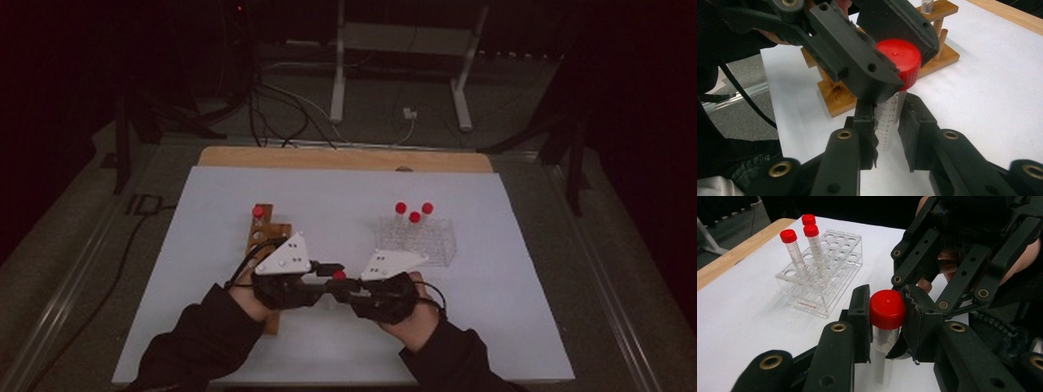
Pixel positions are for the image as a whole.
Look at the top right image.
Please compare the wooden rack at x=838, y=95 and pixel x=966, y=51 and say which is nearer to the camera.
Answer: wooden rack at x=838, y=95
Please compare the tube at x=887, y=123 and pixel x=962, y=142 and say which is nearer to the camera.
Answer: pixel x=962, y=142
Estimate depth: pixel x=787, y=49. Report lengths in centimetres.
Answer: 37.9
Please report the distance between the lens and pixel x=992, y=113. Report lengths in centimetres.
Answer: 24.8
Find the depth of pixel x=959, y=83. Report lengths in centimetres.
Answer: 28.5
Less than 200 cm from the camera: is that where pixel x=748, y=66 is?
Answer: Yep.
